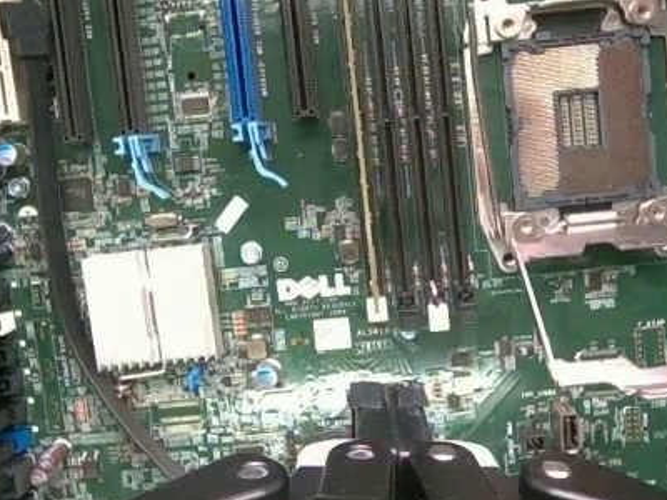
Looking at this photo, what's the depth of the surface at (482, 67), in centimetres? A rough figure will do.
It's roughly 23 centimetres from the lens.
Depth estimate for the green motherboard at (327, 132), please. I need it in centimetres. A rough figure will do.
23 centimetres.
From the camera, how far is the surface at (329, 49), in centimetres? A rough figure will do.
I'd say 23 centimetres.
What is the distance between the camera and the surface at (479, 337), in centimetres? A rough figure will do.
Its depth is about 24 centimetres.
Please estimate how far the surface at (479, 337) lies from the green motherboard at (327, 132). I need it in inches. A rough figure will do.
Somewhere around 4 inches.
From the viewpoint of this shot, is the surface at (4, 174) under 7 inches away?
No.
